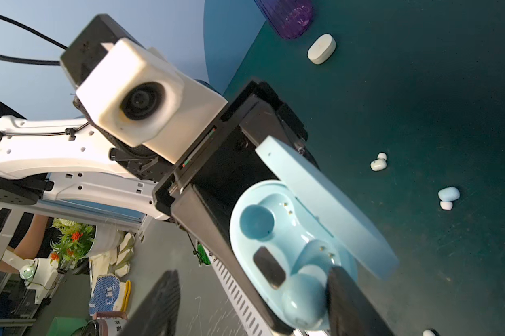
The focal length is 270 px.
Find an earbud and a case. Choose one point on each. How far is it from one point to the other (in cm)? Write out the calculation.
Earbud: at (305, 303), depth: about 9.1 cm
Case: at (256, 223), depth: about 11.5 cm
Offset across the image: about 2.3 cm
Depth offset = 11.5 - 9.1 = 2.4 cm
Straight-line distance = sqrt(offset across the image^2 + depth offset^2) = sqrt(2.3^2 + 2.4^2) = 3.3 cm
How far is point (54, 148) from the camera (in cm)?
31.2
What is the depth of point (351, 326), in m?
0.078
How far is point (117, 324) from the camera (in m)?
0.621
